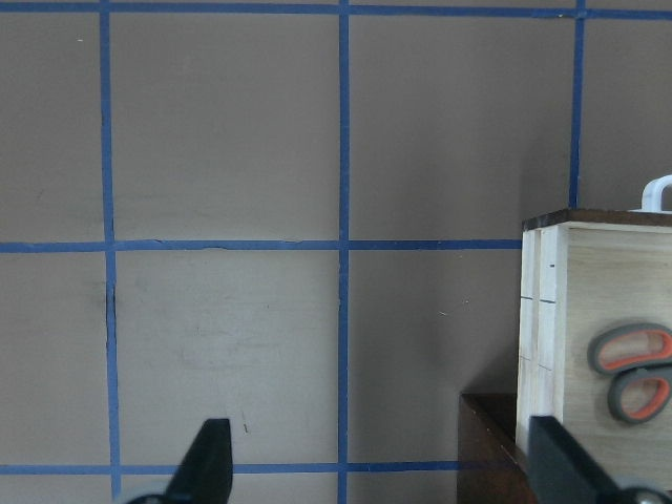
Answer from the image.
the whole scissors forward separation from fingertips along the gripper's pointing direction - 0.227 m.
the whole scissors side relative to gripper (left/right) - Right.
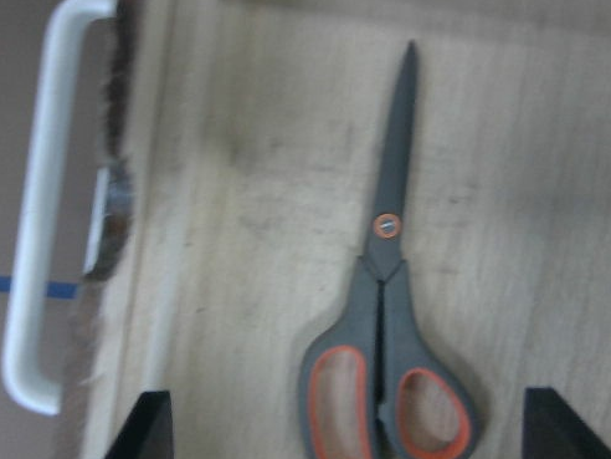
the whole scissors forward separation from fingertips along the gripper's pointing direction - 0.089 m.
the whole scissors side relative to gripper (left/right) - Right.
